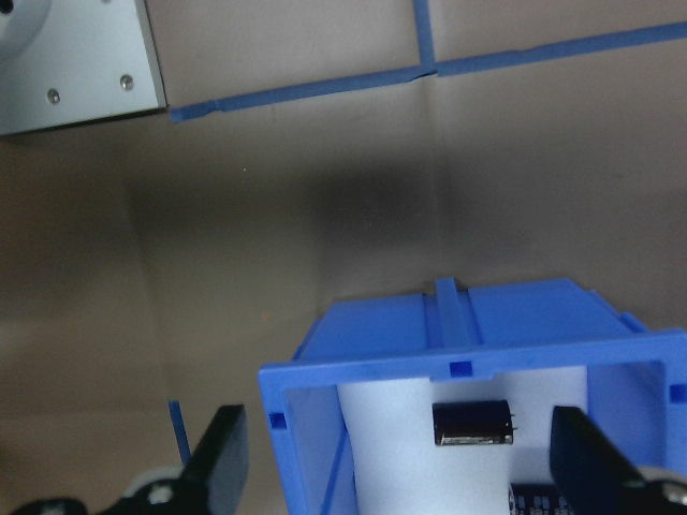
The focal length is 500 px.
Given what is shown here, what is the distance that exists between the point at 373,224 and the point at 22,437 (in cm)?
37.4

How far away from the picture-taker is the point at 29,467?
1.489 feet

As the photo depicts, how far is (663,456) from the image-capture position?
0.233 metres

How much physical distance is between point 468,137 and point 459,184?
31mm

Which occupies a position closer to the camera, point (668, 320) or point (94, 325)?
point (668, 320)

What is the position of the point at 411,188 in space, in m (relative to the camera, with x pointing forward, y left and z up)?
(0.350, -0.045, 0.049)

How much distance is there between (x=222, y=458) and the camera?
0.393 ft

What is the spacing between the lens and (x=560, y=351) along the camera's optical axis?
231mm

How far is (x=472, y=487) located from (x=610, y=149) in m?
0.259

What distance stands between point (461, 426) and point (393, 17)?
0.275 meters

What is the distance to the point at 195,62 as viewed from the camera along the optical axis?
35.1 centimetres

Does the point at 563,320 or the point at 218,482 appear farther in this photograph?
the point at 563,320

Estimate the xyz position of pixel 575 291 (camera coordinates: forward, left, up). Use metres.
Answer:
(0.321, -0.147, -0.022)

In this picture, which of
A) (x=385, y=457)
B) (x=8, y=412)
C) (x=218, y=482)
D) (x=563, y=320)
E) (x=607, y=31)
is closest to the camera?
(x=218, y=482)

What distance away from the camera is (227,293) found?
0.387 meters

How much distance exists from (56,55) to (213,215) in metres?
0.156

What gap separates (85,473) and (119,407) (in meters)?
0.081

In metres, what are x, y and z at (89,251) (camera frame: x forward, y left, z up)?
(0.395, 0.205, 0.005)

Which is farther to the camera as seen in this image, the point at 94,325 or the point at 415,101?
the point at 94,325

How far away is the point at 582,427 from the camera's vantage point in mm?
125

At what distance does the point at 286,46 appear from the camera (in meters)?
0.340

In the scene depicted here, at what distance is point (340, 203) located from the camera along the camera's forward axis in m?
0.360

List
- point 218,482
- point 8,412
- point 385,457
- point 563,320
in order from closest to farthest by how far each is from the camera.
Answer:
point 218,482
point 563,320
point 385,457
point 8,412
